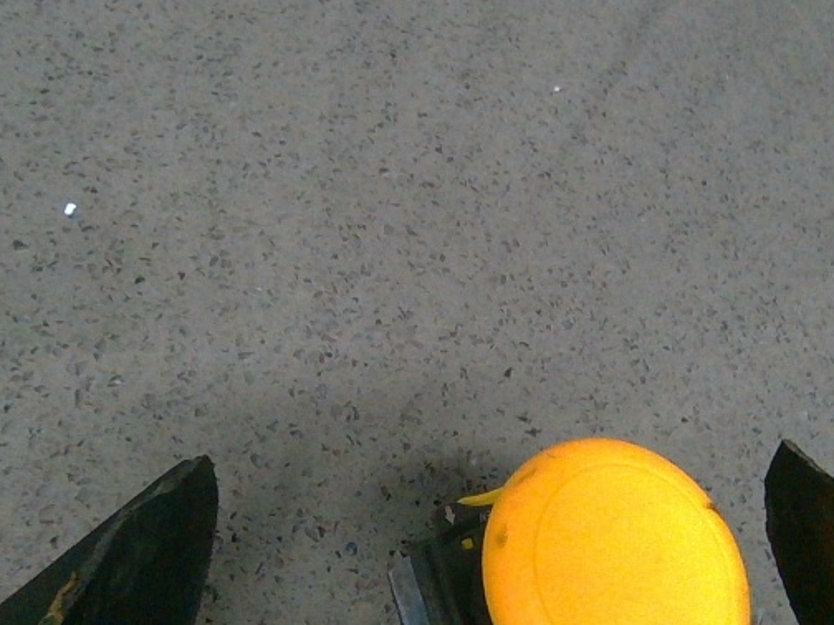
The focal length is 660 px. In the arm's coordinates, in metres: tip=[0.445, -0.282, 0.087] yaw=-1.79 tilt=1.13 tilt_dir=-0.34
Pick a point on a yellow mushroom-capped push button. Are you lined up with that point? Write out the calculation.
Yellow mushroom-capped push button: at (619, 581)
Going straight down, the gripper lands at: (398, 552)
Offset right in the image ≈ 0.013 m
Offset up in the image ≈ -0.021 m
Image right, in the arm's axes = (cos(yaw), sin(yaw)) = (cos(-1.79), sin(-1.79)) = (-0.217, -0.976)
Image up, in the arm's axes = (-sin(yaw), cos(yaw)) = (0.976, -0.217)
Move = offset right · image right + offset up · image up = 0.013 · (-0.217, -0.976) + (-0.021) · (0.976, -0.217) = (-0.023, -0.008) m
Goal = tip + move = (0.445, -0.282) + (-0.023, -0.008) = (0.422, -0.290) m
Length of the move = √((-0.023)² + (-0.008)²) = 0.024 m
Lined up (within 0.02 m)? 0.024 ≥ 0.02, so no
